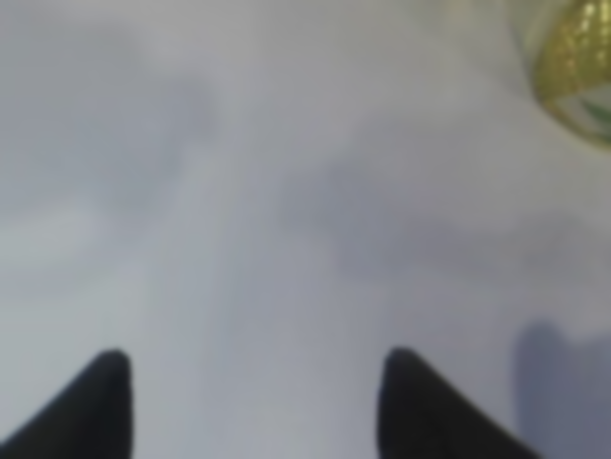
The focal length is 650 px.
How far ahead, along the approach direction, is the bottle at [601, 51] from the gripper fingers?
13.1 cm from the fingertips.
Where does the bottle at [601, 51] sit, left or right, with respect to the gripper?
Right, judging by the image.
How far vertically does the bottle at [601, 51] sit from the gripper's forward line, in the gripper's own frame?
Approximately 4.7 cm up.
